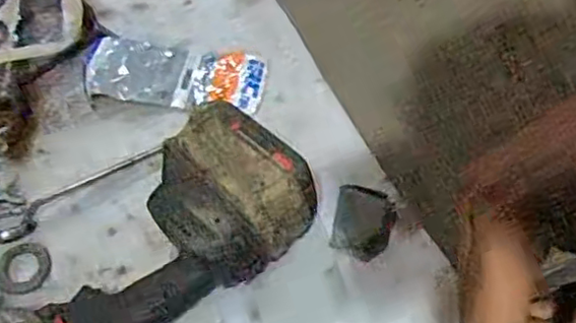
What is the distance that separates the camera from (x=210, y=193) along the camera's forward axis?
47.1cm

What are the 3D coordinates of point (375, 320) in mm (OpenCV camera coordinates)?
(65, 118, 471)

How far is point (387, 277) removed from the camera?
1.604 ft

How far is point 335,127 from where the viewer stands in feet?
1.917

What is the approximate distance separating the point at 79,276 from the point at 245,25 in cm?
30.7

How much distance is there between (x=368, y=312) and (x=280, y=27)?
12.72 inches

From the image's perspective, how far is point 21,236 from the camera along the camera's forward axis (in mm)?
543

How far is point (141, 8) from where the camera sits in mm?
708

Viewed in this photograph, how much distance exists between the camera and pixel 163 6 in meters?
0.707

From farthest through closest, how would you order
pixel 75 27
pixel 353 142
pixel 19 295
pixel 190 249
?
pixel 75 27
pixel 353 142
pixel 19 295
pixel 190 249

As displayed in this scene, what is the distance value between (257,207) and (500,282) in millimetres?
273

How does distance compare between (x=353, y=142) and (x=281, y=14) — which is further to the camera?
(x=281, y=14)

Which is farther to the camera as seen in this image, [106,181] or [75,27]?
[75,27]

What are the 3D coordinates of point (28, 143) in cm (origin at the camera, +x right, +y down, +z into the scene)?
(-24.6, -1.7, 61.8)

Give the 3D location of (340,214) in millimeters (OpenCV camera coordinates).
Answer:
(44, 44, 528)

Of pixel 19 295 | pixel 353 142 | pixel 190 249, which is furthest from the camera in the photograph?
pixel 353 142

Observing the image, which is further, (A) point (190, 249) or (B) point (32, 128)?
(B) point (32, 128)

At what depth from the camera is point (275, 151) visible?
0.484 meters

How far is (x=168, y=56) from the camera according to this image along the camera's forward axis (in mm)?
652

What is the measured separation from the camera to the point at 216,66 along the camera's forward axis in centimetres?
64.7

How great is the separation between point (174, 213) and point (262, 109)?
17.5 centimetres

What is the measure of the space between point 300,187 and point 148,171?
16.5 cm
